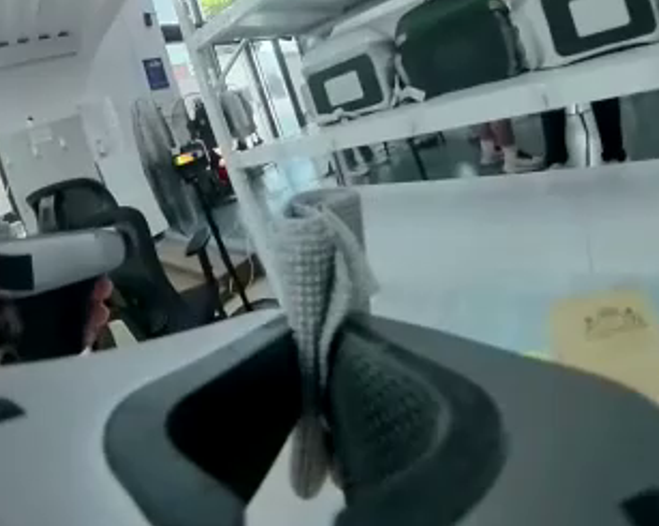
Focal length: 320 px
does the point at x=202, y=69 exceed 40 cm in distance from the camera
Yes
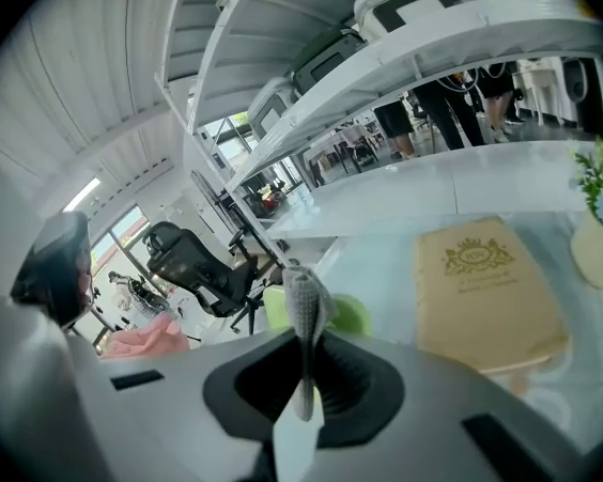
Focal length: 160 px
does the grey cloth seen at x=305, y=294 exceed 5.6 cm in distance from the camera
Yes
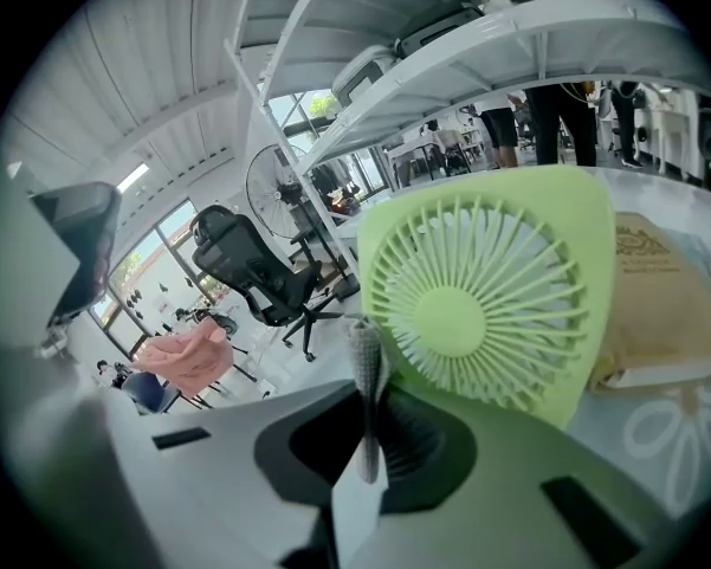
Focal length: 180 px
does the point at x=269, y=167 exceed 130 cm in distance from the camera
Yes
